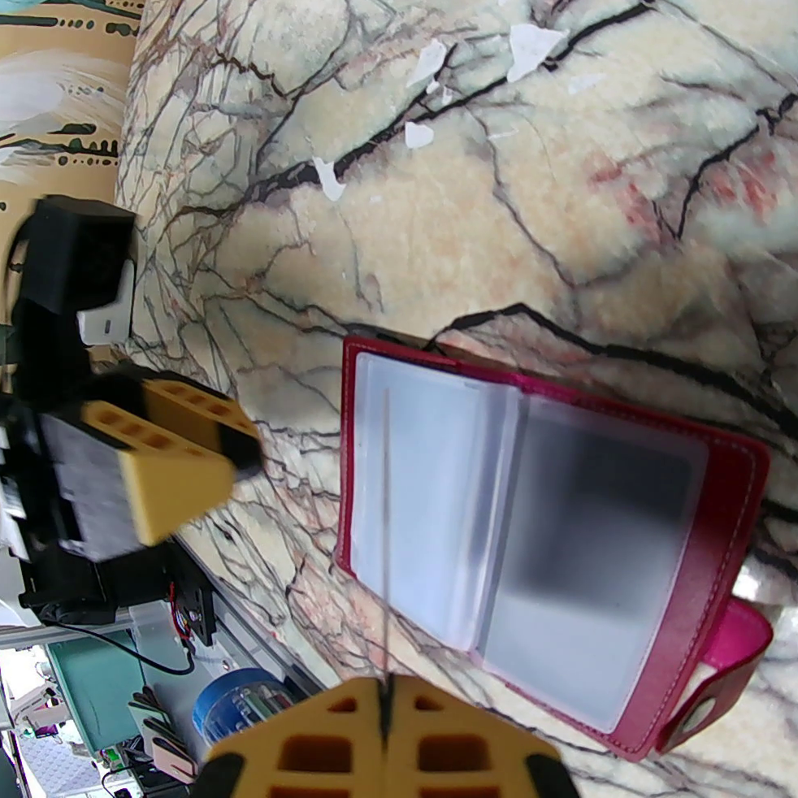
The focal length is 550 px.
1. Is it true that the part of the card holder at pixel (567,533) is anywhere but the right half of the image? Answer in JSON.
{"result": "no"}
2. If this photo were printed as a transparency, would the red cover at pixel (701,629) appear on the left or right when viewed face-up? Answer in JSON.
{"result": "right"}
